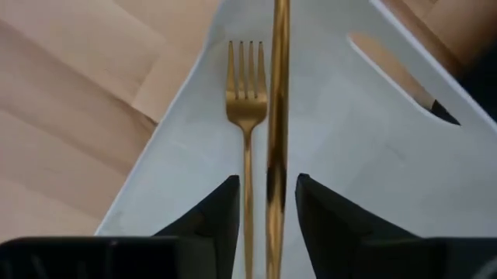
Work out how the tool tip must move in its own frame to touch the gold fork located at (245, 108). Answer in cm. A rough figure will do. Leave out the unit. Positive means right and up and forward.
-1, 2, 4
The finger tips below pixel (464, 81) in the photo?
yes
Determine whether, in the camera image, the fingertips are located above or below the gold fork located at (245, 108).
below
